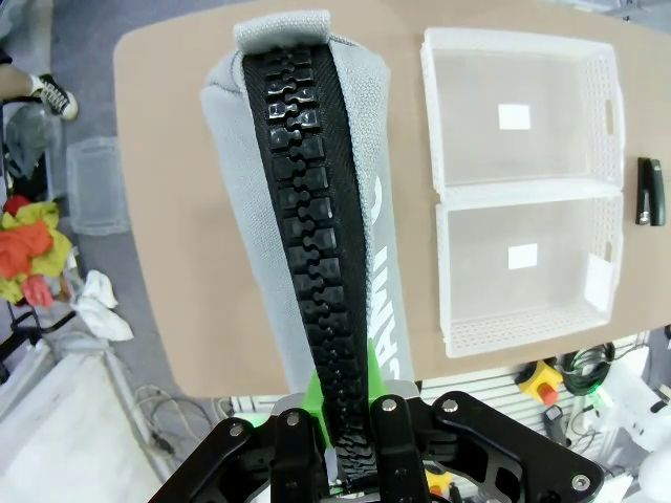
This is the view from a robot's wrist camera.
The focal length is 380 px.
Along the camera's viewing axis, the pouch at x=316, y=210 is 92 millimeters out.
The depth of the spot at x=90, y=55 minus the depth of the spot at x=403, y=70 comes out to 676 millimeters.
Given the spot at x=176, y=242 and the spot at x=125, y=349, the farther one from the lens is the spot at x=125, y=349.
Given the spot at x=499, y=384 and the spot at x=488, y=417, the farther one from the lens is the spot at x=499, y=384.
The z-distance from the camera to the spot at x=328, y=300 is 100 millimeters.
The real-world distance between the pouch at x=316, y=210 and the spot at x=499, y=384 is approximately 818 millimeters.
